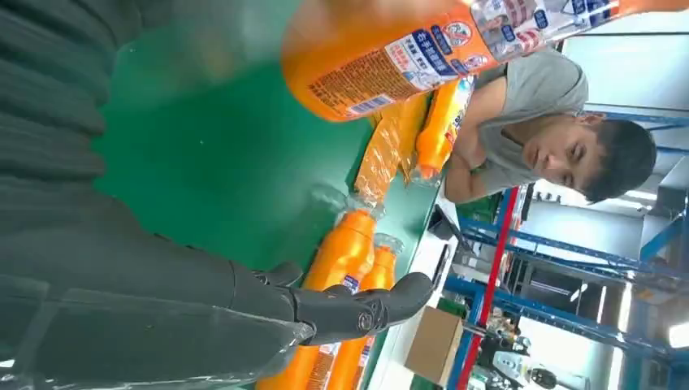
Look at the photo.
Please verify whether the lens is less than 10 inches from the spot at pixel (612, 146).
Answer:
no
In the actual world, the spot at pixel (612, 146) is how far from the spot at pixel (473, 158)? No need to be exact.
Answer:
13 inches
Need the closer of the spot at pixel (473, 158) and the spot at pixel (646, 139) to the camera.
Answer:
the spot at pixel (646, 139)
What is the depth value of the spot at pixel (111, 118)? No need to be exact.
Answer:
9 inches
Give the depth of the spot at pixel (600, 177) relative to the camera. No need to be exact.
Answer:
30 inches
Which one is closer up, the spot at pixel (574, 78) or the spot at pixel (500, 175)?
Answer:
the spot at pixel (574, 78)
Tell me the distance between the spot at pixel (600, 177) and the spot at pixel (574, 78). No need to be exact.
Answer:
9 inches
